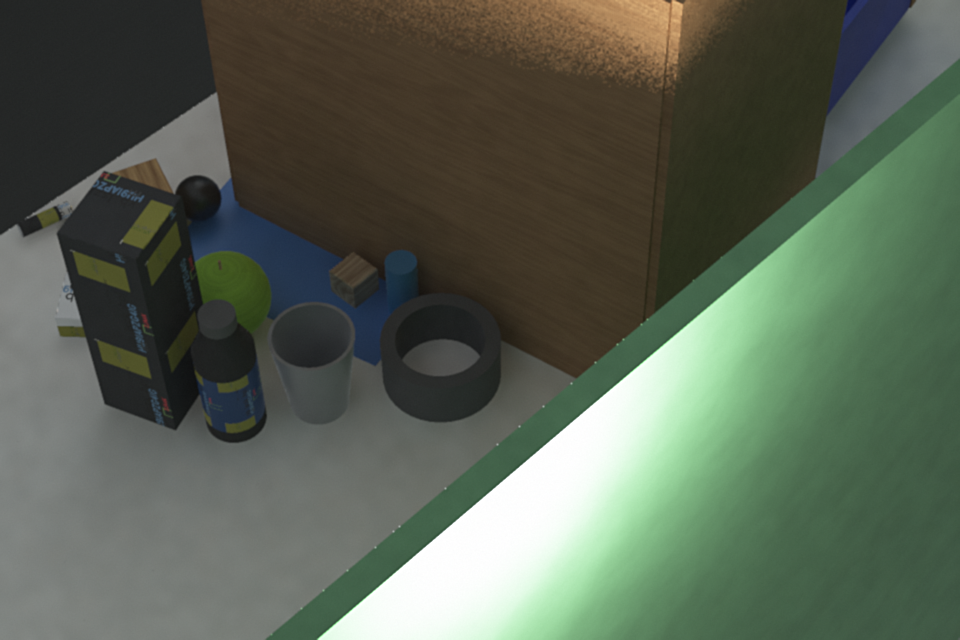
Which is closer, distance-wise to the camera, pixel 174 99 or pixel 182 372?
pixel 182 372

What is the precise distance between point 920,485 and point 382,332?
53.6cm

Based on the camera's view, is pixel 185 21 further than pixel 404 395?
Yes

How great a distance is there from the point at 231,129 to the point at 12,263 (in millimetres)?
238

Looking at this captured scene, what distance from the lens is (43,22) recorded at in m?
2.105

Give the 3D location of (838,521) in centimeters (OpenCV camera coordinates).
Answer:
(30.6, 17.2, 163.4)

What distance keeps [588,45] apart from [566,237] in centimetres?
21.1

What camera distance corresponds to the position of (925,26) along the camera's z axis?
1.902 metres

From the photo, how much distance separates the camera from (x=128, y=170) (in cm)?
170.7

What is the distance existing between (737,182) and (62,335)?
59.7 centimetres

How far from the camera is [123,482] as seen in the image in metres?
1.574

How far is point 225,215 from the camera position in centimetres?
175.5

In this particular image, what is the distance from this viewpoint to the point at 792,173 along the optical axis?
1.687 m

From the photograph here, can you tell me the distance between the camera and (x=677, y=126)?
135.8cm

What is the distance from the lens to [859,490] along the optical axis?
5.340 ft

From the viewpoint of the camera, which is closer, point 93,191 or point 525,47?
point 525,47

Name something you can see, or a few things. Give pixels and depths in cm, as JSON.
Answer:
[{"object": "battery", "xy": [44, 219], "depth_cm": 174.0}, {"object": "ball", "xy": [199, 197], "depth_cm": 171.8}]

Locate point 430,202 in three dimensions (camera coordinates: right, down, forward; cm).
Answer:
(-4.1, -9.7, 157.8)
